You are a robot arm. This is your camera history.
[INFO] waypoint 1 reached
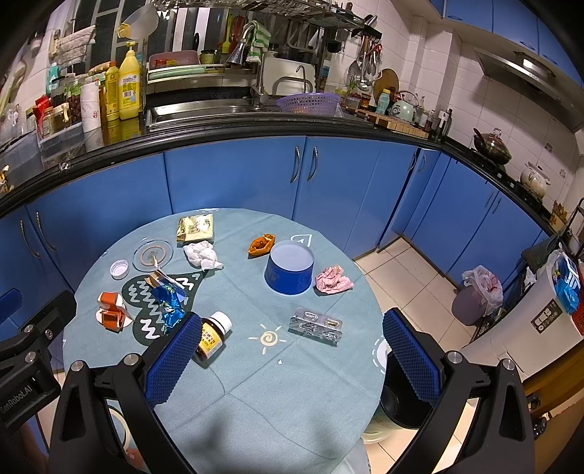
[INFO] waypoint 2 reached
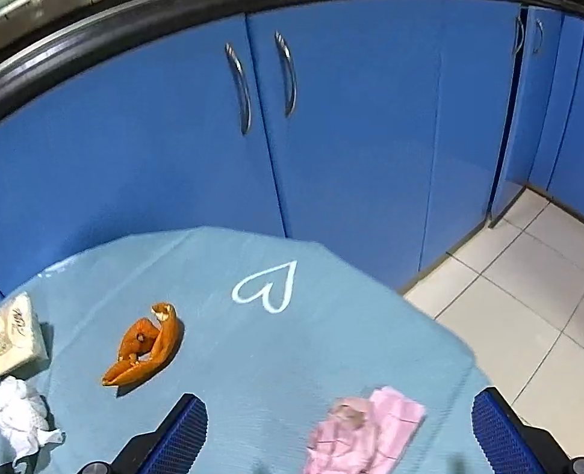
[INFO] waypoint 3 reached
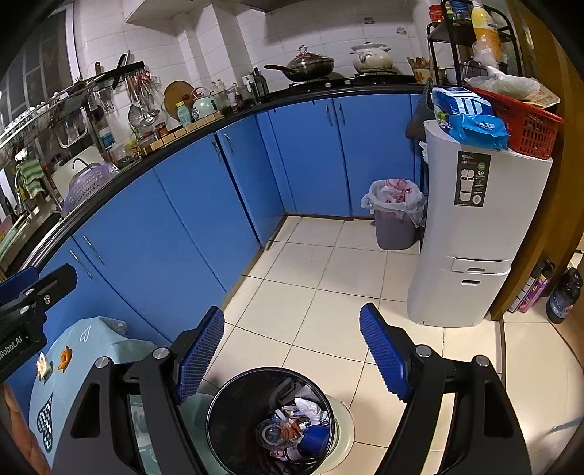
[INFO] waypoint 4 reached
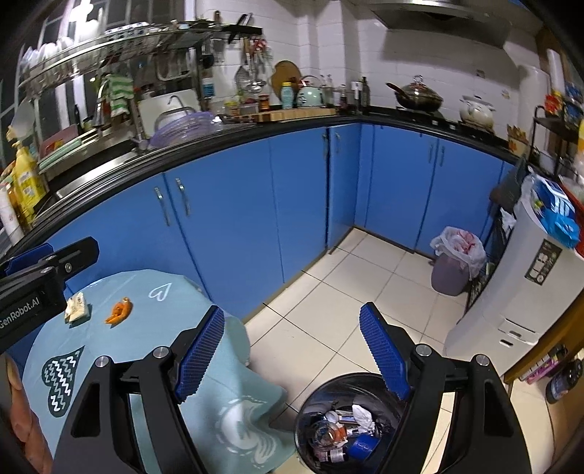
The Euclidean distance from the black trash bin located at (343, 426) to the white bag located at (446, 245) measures 90.1 cm.
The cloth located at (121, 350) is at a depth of 25.1 cm.
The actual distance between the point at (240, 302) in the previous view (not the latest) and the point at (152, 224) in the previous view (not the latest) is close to 58.4 cm.
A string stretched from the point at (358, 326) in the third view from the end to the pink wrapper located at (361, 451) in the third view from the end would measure 8.6 cm.
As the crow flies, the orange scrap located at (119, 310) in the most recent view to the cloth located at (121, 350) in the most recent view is 8.3 cm.
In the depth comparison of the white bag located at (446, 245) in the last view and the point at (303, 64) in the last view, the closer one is the white bag located at (446, 245) in the last view.
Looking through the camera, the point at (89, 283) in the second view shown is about 28.8 cm away.
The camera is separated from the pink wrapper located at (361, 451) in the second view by 13.8 cm.
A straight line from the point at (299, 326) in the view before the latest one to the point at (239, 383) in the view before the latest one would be 57.5 cm long.
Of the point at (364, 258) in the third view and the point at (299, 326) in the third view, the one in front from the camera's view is the point at (299, 326) in the third view.
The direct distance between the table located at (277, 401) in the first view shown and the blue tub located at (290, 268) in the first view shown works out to 18.8 cm.
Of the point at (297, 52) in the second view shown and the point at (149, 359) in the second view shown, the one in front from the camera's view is the point at (149, 359) in the second view shown.
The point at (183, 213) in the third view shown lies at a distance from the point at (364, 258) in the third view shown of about 87.3 cm.
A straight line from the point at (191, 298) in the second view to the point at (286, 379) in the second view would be 9.8 cm long.
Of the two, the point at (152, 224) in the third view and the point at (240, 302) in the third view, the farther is the point at (240, 302) in the third view.
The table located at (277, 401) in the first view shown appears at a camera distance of 22.7 cm.
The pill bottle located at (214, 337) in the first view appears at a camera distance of 24.5 cm.
